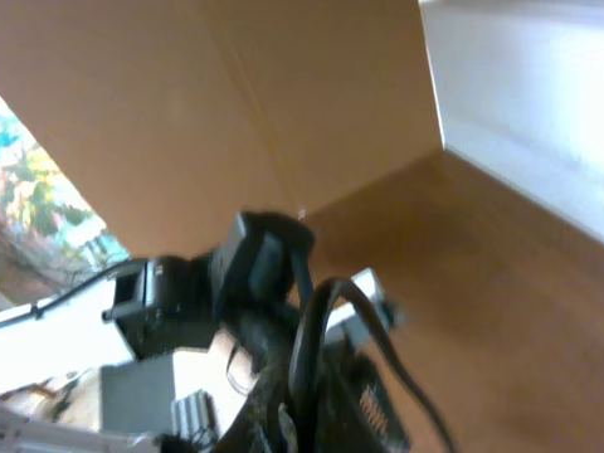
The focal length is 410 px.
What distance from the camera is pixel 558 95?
0.66 metres

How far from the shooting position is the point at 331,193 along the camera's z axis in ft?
3.42

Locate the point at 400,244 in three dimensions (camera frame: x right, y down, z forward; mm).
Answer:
(209, 39, 864)

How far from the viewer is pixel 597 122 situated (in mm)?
610

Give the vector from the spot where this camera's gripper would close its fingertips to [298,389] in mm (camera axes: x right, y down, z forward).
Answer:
(-1, -5, -21)

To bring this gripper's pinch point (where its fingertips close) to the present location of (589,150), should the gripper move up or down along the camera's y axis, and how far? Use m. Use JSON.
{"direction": "up", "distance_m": 0.157}

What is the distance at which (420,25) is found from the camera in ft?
2.99

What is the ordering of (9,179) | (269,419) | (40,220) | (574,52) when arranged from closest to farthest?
(269,419)
(574,52)
(9,179)
(40,220)

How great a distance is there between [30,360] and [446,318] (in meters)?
0.60

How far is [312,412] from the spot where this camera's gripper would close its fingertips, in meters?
0.03

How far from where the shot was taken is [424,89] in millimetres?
1002

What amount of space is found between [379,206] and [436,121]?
292 mm

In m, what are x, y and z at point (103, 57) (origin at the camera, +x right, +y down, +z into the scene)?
(-0.353, -0.302, 0.725)

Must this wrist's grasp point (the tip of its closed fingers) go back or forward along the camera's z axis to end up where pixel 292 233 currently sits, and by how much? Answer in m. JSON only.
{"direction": "forward", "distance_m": 0.261}

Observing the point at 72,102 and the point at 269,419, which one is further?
the point at 72,102

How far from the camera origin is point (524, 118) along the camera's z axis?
754 millimetres

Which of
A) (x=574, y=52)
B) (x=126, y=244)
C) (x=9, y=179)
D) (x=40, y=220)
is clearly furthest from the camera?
(x=40, y=220)

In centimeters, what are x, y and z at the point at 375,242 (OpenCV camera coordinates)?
(16.2, 3.4, 89.6)

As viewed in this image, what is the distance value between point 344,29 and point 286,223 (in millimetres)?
638

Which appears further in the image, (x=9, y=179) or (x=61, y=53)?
(x=9, y=179)

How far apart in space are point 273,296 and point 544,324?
19.43 inches

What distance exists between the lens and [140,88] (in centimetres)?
77.1

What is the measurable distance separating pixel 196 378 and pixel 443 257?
530 millimetres

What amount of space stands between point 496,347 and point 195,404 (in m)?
0.51

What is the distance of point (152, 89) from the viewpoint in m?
0.78

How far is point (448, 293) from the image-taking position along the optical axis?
734mm

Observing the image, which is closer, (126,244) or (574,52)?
(574,52)
